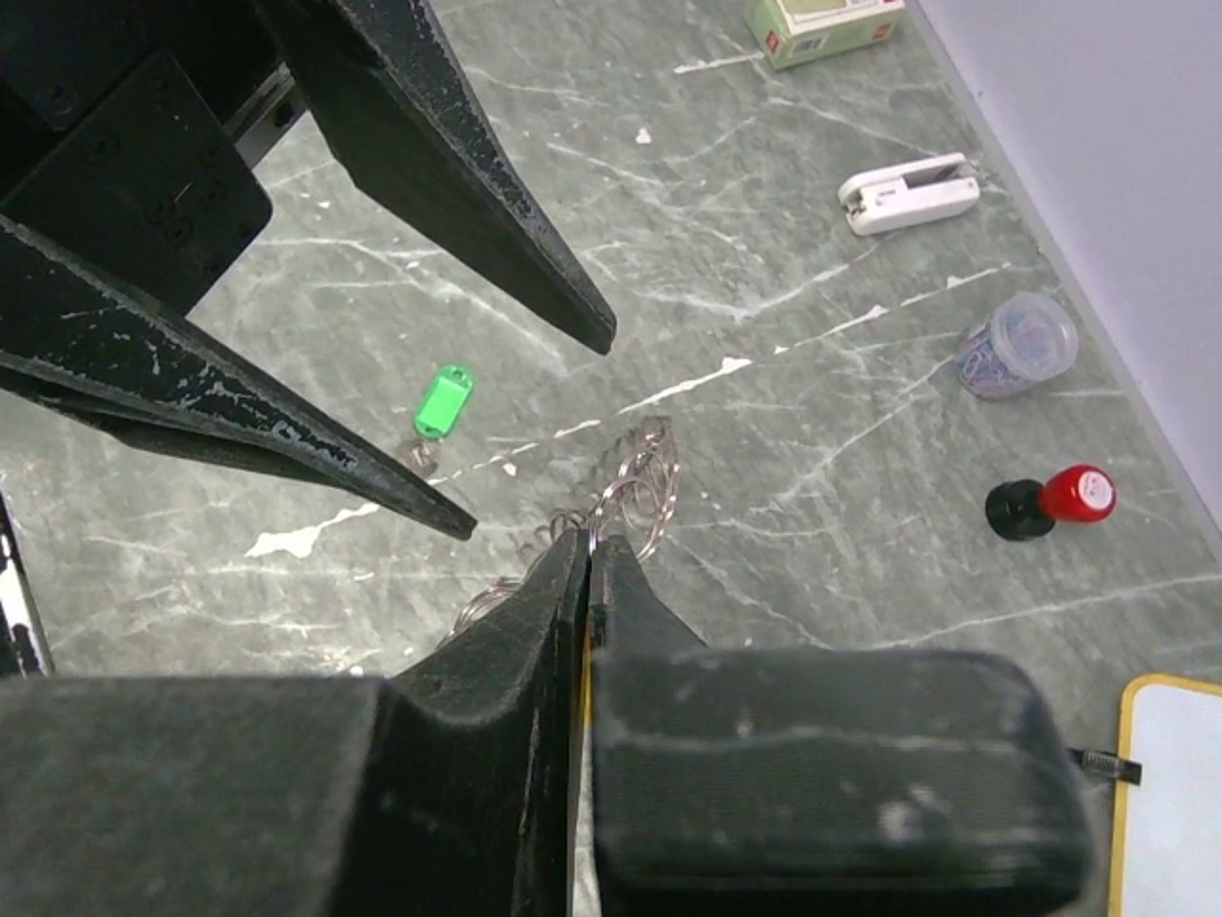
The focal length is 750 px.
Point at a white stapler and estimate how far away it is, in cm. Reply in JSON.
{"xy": [930, 190], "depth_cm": 53.7}
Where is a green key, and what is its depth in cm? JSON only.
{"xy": [451, 386], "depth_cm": 45.5}
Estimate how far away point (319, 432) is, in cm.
12.4
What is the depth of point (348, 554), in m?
0.421
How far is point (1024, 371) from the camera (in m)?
0.492
